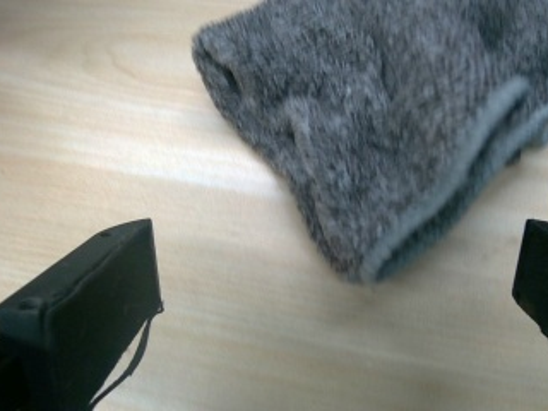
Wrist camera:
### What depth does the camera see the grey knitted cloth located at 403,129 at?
11 cm.

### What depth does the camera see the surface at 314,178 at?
12 cm.

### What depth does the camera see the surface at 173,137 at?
17 cm.

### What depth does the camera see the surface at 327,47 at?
14 cm.

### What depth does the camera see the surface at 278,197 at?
15 cm.

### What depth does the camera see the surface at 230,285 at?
14 cm.

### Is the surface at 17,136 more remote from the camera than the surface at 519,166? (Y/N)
Y.

